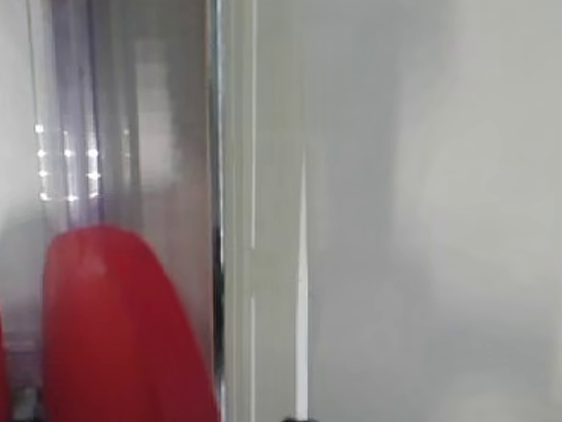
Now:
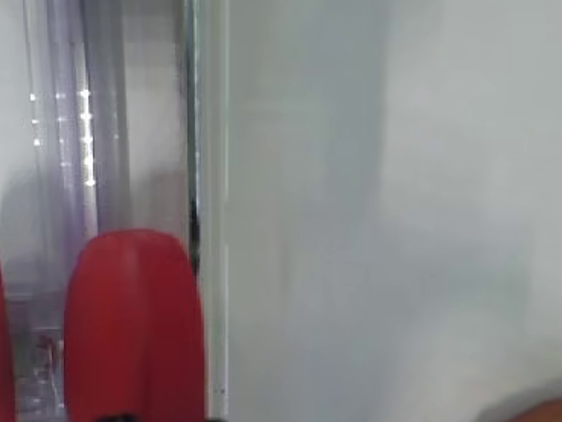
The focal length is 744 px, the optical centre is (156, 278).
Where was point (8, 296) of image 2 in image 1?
[7, 346]
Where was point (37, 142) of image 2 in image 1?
[42, 174]
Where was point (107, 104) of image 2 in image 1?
[117, 136]
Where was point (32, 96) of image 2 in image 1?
[38, 128]
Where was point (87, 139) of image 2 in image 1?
[95, 173]
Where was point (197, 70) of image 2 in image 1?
[218, 100]
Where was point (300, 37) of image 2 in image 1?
[332, 64]
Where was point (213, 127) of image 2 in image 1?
[236, 162]
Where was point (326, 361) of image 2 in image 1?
out of view
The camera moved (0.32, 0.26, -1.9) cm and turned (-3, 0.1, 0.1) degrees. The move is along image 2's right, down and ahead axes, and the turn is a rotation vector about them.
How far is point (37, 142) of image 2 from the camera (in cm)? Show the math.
Match in image 1: (42, 174)
Lens distortion: small
Corrected for the turn = (42, 174) rotated by (3, -0.1, -0.1) degrees = (39, 134)
Shift in y = 134 − 142 = -8 px, too small to triangulate
Estimated depth ≈ 18.2 cm
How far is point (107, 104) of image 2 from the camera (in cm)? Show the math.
Match in image 1: (117, 136)
Lens distortion: small
Corrected for the turn = (117, 136) rotated by (3, -0.1, -0.1) degrees = (115, 95)
Shift in y = 95 − 104 = -9 px, too small to triangulate
Estimated depth ≈ 18.0 cm
